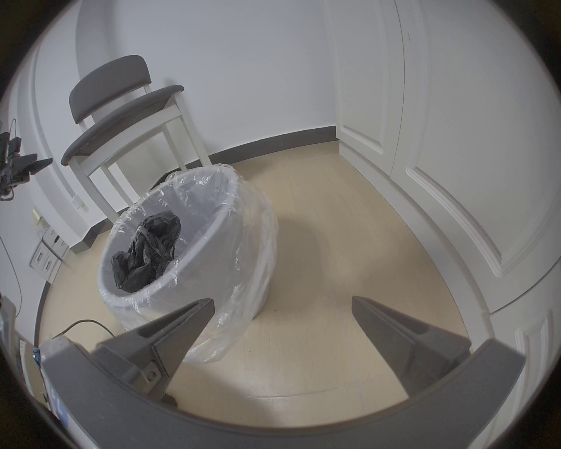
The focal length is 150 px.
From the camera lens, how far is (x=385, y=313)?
0.204 ft

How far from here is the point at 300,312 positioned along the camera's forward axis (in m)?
0.27

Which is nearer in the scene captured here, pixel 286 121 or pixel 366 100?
pixel 366 100

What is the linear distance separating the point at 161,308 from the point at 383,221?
0.48 meters

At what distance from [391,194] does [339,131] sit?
15.17 inches

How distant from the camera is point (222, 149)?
0.80 meters

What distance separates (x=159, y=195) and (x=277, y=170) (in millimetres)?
543

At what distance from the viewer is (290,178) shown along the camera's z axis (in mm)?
610

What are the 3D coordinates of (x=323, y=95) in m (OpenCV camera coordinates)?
(0.231, -0.689, 0.637)

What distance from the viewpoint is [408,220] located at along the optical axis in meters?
0.33

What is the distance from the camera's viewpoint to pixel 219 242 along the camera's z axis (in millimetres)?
118

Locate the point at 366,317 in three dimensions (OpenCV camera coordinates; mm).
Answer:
(51, 54, 74)

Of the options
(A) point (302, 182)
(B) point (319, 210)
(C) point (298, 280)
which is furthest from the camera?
(A) point (302, 182)

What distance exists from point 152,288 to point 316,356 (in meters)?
0.27

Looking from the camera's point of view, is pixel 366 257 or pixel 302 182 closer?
pixel 366 257

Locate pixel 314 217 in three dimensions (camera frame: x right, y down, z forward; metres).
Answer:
(0.099, -0.023, 0.436)

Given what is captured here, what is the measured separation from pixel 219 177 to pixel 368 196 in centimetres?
45.3

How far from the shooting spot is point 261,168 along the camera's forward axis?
732 mm

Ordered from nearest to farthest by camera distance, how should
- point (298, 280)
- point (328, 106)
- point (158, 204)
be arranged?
1. point (158, 204)
2. point (298, 280)
3. point (328, 106)

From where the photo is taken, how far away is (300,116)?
71.8cm

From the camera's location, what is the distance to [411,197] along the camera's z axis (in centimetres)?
28.9

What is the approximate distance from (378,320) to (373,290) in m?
0.26

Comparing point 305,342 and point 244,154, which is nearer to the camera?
point 305,342
